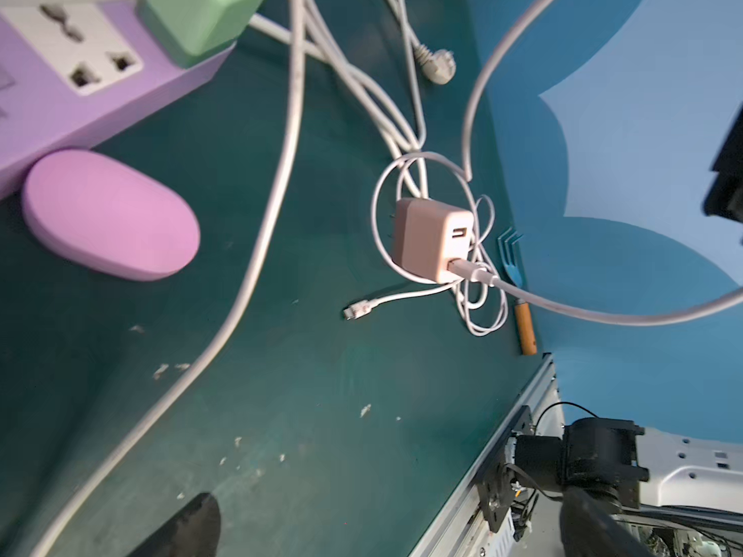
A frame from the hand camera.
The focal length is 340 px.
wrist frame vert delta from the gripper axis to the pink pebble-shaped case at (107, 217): 5.6 cm up
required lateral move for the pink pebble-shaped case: left
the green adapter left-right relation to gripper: left
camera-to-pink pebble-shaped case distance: 13.7 cm
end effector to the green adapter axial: 10.7 cm
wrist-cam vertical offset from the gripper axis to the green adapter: 12.4 cm up
